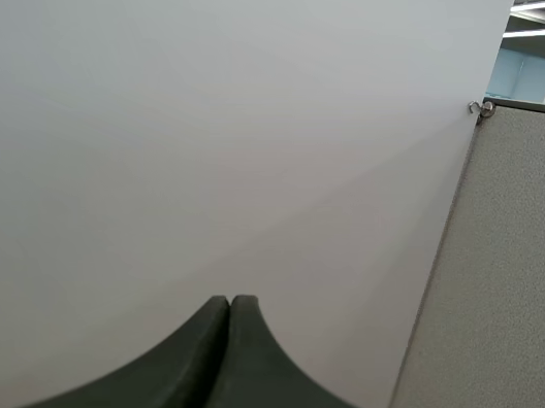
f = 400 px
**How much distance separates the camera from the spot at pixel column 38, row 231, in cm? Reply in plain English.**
Measured from the camera, the spot at pixel column 38, row 231 is 46.7 centimeters away.

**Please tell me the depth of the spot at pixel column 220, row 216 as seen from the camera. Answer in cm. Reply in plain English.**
The spot at pixel column 220, row 216 lies at roughly 50.3 centimeters from the camera.

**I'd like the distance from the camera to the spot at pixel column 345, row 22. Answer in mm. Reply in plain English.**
Along the camera's viewing axis, the spot at pixel column 345, row 22 is 445 millimeters out.

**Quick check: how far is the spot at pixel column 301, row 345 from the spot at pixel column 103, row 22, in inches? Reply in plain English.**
In the real scene, the spot at pixel column 301, row 345 and the spot at pixel column 103, row 22 are separated by 19.6 inches, point to point.

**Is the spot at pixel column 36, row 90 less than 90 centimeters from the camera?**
yes

